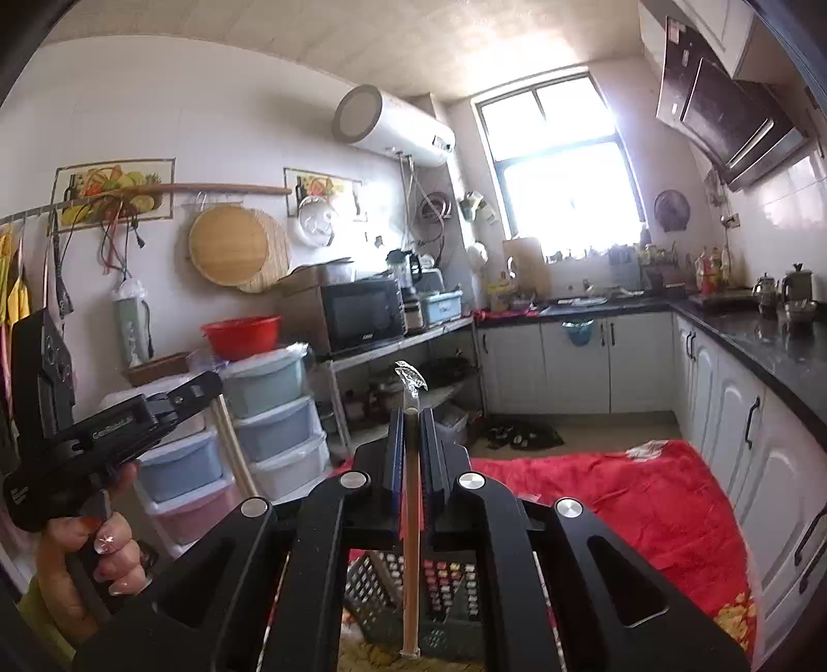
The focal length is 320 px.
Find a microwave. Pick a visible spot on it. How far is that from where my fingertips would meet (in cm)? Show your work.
Where the fingertips would meet: pixel (412, 428), depth ≈ 12.9 cm
Microwave: pixel (363, 314), depth ≈ 125.3 cm
Ahead = object depth - fingertip depth = 125.3 - 12.9 = 112.4 cm
Right of the fingertips ≈ -18.9 cm
Down from the fingertips ≈ -14.2 cm
Straight-line distance = √(ahead² + right² + down²) = √(112.4² + (-18.9)² + (-14.2)²) = 114.9 cm
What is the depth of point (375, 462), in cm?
8.9
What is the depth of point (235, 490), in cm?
82.7
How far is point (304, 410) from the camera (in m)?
1.055
